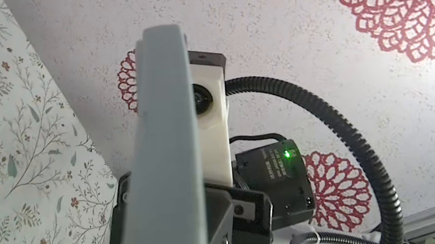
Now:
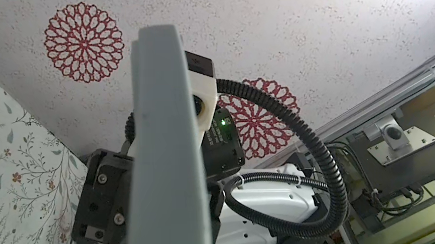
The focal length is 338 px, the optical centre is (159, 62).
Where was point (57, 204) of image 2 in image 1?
[106, 241]
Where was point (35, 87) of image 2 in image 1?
[100, 115]
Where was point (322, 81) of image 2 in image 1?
[400, 170]
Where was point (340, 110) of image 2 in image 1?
[418, 208]
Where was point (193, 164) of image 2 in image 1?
on the gripper
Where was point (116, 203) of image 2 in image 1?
moved
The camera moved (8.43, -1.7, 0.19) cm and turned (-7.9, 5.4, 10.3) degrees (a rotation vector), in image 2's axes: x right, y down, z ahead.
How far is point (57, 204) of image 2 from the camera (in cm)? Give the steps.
In image 1: (106, 241)
Lens distortion: small, but non-square pixels can throw off triangulation
Estimated depth ≈ 63.1 cm
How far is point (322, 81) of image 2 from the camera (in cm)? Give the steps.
In image 1: (400, 170)
Lens distortion: small, but non-square pixels can throw off triangulation
Estimated depth ≈ 74.8 cm
